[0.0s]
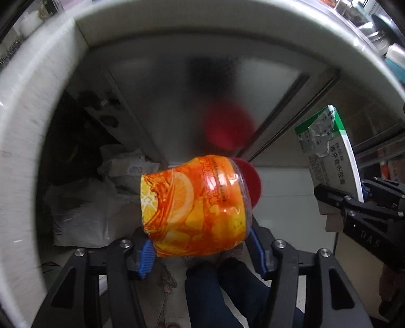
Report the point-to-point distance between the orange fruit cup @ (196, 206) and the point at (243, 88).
Approximately 22 cm.
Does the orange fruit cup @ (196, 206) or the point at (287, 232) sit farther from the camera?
The point at (287, 232).
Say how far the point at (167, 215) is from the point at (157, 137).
Close to 39 cm.
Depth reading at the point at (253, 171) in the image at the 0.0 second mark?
It's about 56 cm away.
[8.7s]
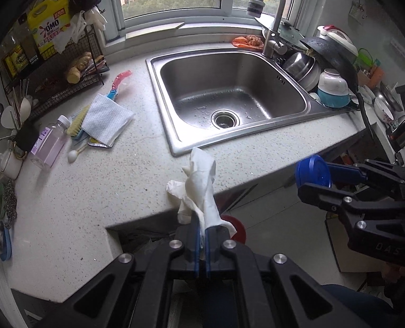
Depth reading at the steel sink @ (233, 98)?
Estimated at 60 cm.
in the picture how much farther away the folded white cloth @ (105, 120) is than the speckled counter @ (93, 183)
It's 4 cm deeper.
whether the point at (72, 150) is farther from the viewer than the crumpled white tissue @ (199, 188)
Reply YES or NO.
YES
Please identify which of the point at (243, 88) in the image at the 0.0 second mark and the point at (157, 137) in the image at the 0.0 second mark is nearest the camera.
the point at (243, 88) in the image at the 0.0 second mark
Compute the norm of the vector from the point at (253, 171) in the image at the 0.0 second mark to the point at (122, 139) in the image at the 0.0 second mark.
Straight line: 45 cm.
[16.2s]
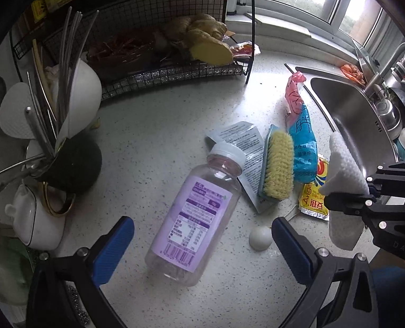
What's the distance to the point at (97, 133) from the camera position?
I'd estimate 24 cm.
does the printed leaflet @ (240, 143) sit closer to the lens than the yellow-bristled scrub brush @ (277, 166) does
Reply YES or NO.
NO
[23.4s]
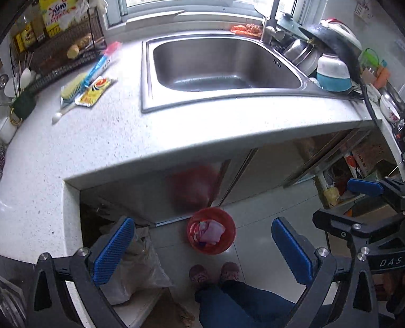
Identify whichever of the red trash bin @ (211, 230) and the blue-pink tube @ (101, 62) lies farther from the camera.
Farther: the red trash bin
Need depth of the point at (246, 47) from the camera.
I'd estimate 46 cm.
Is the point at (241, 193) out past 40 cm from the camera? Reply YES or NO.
YES
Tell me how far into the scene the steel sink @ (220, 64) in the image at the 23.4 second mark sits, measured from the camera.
That's 53 cm.
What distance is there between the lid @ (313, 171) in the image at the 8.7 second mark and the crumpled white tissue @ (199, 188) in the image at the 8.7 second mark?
roughly 10 cm
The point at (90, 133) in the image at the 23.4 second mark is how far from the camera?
21 cm or so.
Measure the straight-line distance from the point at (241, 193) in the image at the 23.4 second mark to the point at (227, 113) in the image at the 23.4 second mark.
Looks like 55 cm.
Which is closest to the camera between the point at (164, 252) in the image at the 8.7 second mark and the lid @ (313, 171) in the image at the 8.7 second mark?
That would be the point at (164, 252) in the image at the 8.7 second mark.
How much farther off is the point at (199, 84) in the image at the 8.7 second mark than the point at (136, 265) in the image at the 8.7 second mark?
48 cm.
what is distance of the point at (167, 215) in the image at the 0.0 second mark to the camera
That's 8 cm.
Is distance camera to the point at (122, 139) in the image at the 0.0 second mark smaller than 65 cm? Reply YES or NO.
YES
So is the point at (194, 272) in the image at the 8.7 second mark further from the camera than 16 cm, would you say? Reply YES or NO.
NO
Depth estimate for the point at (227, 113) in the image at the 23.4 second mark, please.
It's 23 cm away.
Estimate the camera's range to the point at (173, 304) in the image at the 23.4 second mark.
Looks like 59 cm.
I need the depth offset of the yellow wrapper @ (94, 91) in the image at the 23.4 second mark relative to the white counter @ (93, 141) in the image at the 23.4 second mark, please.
The yellow wrapper @ (94, 91) in the image at the 23.4 second mark is farther by 6 cm.
